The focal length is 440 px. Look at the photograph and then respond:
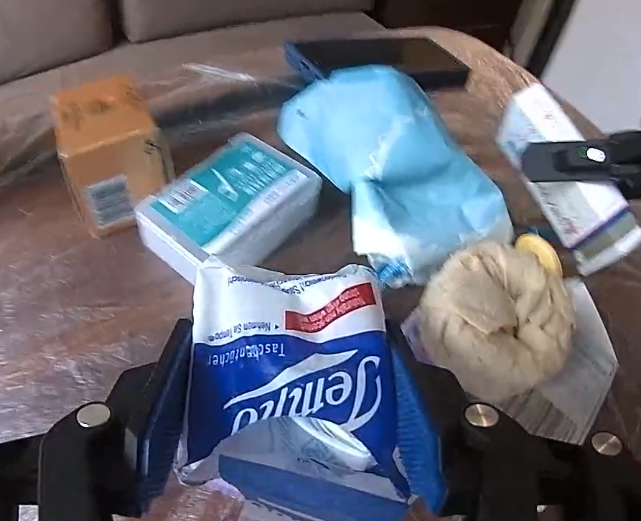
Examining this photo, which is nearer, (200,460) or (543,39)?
(200,460)

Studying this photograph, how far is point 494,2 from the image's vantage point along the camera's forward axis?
1570 millimetres

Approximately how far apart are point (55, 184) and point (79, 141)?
71 mm

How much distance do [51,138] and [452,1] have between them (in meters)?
1.701

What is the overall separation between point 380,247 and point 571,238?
9.0 centimetres

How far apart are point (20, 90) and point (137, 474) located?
1245mm

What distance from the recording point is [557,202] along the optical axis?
177mm

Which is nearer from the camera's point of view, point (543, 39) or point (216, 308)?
point (216, 308)

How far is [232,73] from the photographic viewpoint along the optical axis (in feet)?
0.961

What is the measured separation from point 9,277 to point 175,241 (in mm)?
90

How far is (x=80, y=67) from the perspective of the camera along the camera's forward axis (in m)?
1.006

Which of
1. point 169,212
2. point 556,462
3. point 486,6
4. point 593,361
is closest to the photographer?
point 556,462

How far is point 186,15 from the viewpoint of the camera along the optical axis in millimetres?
1123

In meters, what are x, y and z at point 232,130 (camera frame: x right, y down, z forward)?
(-0.053, -0.079, 0.258)

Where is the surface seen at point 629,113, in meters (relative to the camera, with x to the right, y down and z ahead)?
(0.754, -0.333, 0.826)

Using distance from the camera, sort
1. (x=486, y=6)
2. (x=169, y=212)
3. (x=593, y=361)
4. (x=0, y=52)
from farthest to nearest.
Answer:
(x=486, y=6) → (x=0, y=52) → (x=169, y=212) → (x=593, y=361)

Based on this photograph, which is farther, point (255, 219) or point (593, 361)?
point (255, 219)

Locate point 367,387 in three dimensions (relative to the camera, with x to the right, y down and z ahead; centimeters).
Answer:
(1.0, 2.7, 8.9)

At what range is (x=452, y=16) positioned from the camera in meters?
1.530

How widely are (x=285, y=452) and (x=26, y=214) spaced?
0.198 metres

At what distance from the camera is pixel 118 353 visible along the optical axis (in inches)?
6.52

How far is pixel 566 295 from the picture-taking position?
13.4cm

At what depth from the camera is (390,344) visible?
0.098 metres
